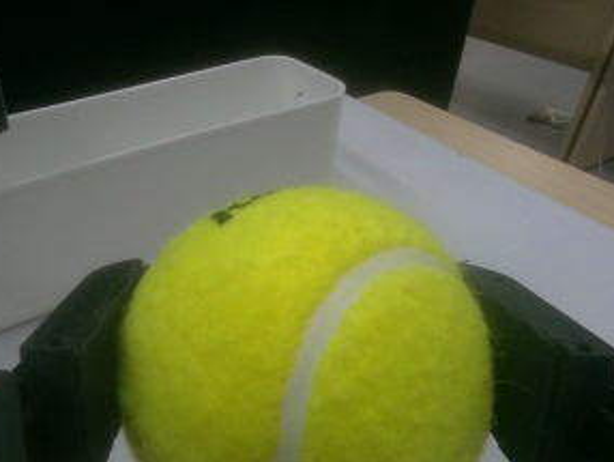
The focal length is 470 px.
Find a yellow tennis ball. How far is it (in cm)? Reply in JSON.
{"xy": [305, 355], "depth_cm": 6.0}
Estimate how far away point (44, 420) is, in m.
0.065
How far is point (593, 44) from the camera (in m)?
1.400
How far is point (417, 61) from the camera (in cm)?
127.6
